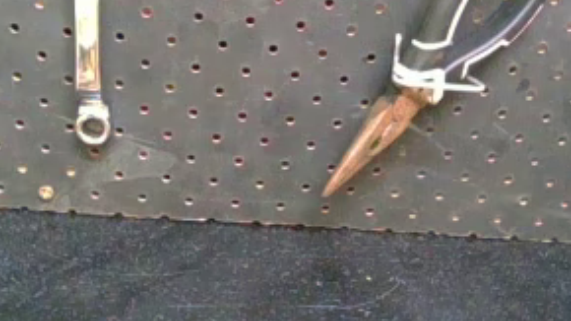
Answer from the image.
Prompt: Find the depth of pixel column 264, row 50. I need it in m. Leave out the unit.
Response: 0.334

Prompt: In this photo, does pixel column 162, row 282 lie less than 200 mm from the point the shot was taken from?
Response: no

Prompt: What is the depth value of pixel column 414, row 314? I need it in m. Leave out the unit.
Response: 0.336

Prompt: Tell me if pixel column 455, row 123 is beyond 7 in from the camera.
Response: yes

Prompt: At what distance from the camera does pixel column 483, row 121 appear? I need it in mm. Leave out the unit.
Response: 359

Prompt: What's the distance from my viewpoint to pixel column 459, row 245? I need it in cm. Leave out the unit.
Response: 38.8

